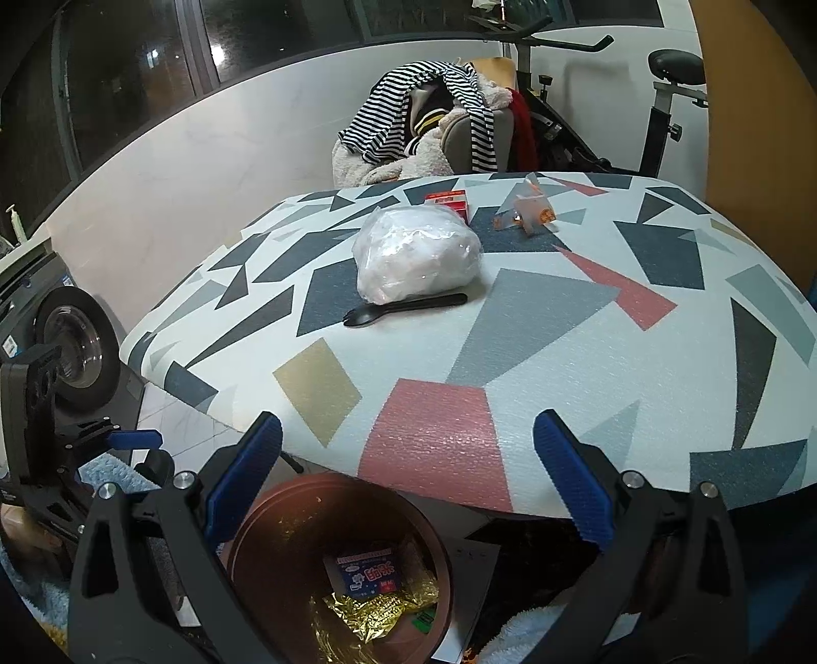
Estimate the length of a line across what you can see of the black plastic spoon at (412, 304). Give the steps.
True span ~ 10.5 cm
Edges: (342, 319), (464, 293)
Apparent span = sqrt((464 - 342)**2 + (319 - 293)**2) = 125 px
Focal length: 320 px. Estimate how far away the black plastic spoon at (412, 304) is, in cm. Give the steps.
Depth = focal length * true span / apparent span = 320 * 10.5 / 125 = 26.9 cm
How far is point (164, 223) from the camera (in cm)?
92.1
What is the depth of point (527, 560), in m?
0.394
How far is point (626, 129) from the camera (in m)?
0.822
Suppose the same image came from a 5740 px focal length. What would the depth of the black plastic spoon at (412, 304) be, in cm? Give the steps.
Depth = focal length * true span / apparent span = 5740 * 10.5 / 125 = 482.2 cm
